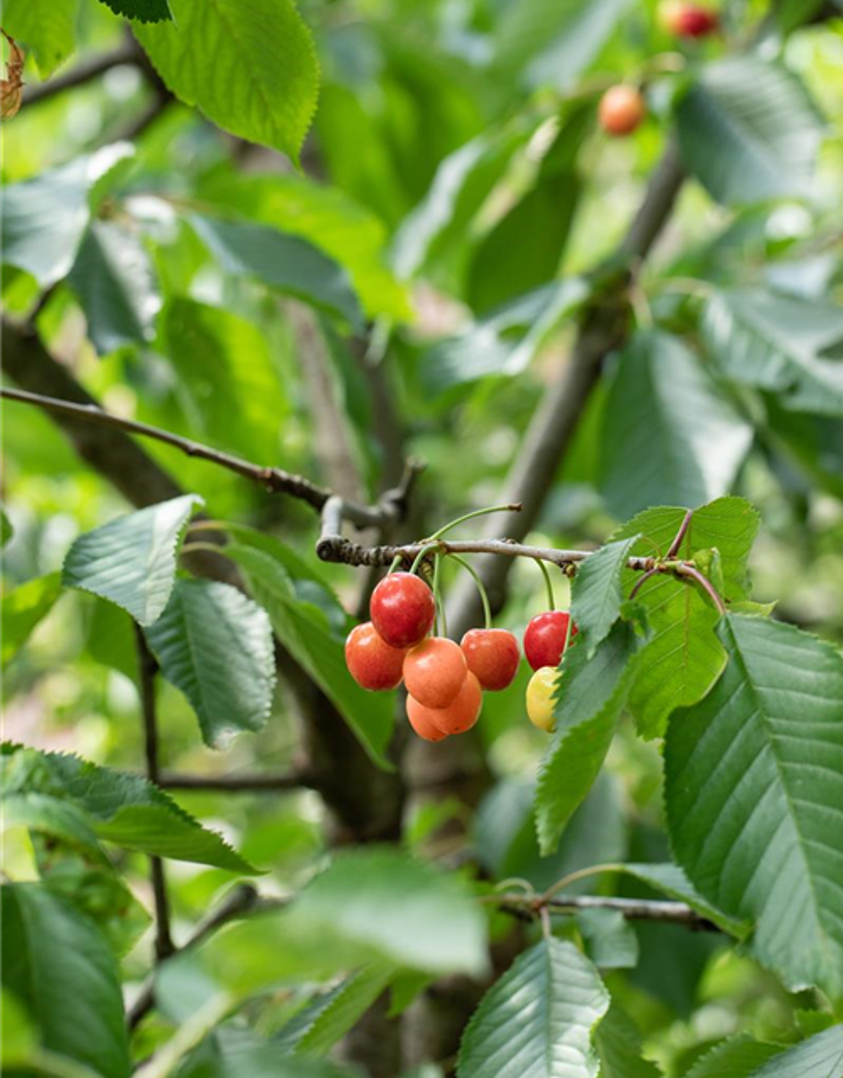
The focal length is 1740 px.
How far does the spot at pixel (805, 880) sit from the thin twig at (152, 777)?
The distance is about 27.0 centimeters.
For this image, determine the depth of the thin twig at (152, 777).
I'd estimate 64.2 centimeters.
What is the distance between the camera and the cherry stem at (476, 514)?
Roughly 52.0 centimeters from the viewpoint.
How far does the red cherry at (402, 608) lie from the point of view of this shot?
Maybe 49.8 centimeters.
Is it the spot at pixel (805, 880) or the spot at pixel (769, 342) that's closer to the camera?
The spot at pixel (805, 880) sits closer.
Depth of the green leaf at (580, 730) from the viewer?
About 46.1 centimeters.
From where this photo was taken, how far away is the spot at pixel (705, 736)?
Roughly 48.3 centimeters.
